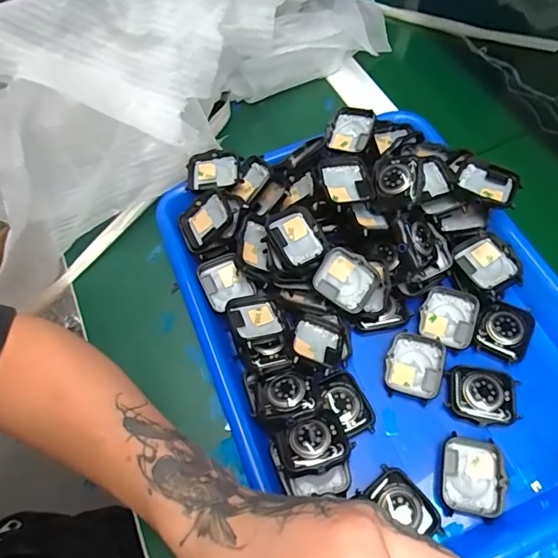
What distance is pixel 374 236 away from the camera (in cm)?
35.3

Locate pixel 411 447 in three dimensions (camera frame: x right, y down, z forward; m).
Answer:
(0.087, 0.110, 0.302)

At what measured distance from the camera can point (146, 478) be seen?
0.760 ft

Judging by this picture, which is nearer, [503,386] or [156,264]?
[503,386]

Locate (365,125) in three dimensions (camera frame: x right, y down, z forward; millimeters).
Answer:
(74, -131, 395)

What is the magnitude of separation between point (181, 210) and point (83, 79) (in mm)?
119

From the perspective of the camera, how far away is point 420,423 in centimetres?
30.8

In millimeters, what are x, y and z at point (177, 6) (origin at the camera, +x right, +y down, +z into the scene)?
(-76, -204, 346)

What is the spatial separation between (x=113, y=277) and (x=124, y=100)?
0.142 m

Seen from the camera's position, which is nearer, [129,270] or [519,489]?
[519,489]

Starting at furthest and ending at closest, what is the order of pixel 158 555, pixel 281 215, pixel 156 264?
pixel 156 264, pixel 281 215, pixel 158 555

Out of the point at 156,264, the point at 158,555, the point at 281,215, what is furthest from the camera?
the point at 156,264

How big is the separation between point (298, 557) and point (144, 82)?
33.2cm

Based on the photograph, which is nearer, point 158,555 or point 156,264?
point 158,555

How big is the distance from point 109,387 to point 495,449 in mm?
244

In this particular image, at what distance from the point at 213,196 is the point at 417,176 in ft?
0.505

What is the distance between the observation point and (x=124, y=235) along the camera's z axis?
394 millimetres

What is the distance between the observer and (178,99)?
13.96 inches

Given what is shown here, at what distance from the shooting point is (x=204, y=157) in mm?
390

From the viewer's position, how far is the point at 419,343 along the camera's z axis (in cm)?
32.9

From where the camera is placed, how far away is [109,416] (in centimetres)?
26.0

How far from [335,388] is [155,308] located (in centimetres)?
15.7

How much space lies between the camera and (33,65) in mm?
335
